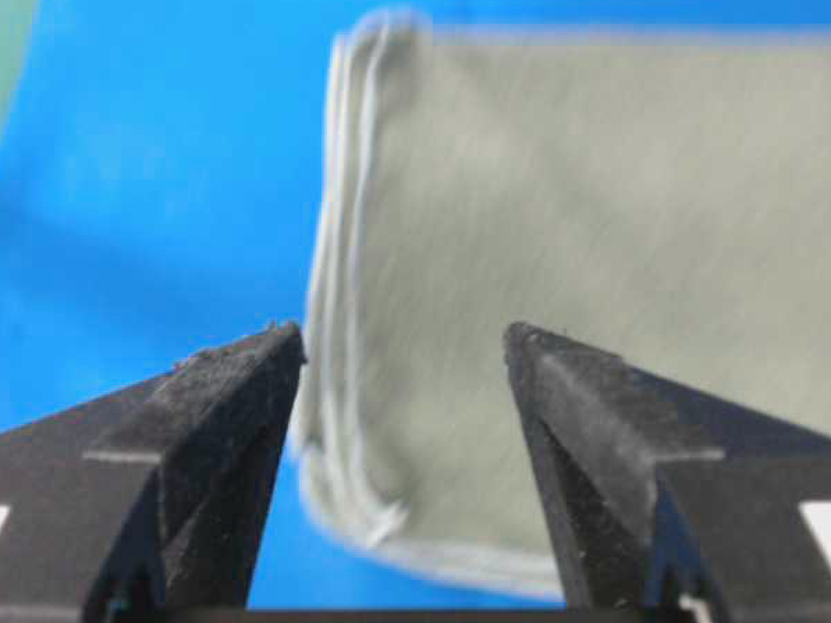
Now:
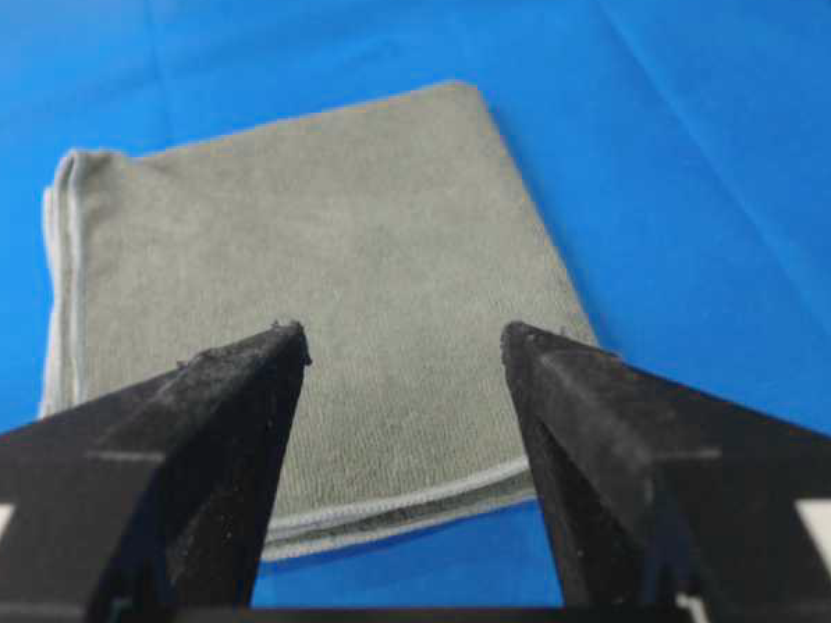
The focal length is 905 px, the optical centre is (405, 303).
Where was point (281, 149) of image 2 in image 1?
[605, 76]
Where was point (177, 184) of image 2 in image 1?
[482, 89]
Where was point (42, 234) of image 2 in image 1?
[319, 97]
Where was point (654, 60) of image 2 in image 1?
out of view
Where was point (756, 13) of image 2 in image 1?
out of view
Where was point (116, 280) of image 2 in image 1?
[402, 201]
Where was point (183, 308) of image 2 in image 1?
[469, 259]
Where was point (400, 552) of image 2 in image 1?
out of view
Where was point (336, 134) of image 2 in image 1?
[671, 74]
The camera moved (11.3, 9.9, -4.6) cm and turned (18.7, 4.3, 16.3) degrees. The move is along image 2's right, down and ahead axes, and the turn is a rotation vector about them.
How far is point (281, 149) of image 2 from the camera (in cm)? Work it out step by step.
In image 1: (605, 76)
Lens distortion: small
Corrected for the turn = (605, 76) rotated by (-18.7, -4.3, -16.3) degrees = (502, 338)
Shift in x = 502 - 281 = 221 px
Pixels from centre = 502 - 405 = 97 px
Depth = (focal length · move right - pixels from centre · move ahead) / shift = (905 · 11.3 - 97 · (-4.6)) / 221 = (10226.5 - (-446.2)) / 221 = 10672.7 / 221 = 48.3 cm
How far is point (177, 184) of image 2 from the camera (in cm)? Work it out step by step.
In image 1: (482, 89)
Lens distortion: small
Corrected for the turn = (482, 89) rotated by (-18.7, -4.3, -16.3) degrees = (393, 382)
Shift in x = 393 - 177 = 216 px
Pixels from centre = 393 - 405 = -12 px
Depth = (focal length · move right - pixels from centre · move ahead) / shift = (905 · 11.3 - (-12) · (-4.6)) / 216 = (10226.5 - 55.2) / 216 = 10171.3 / 216 = 47.1 cm
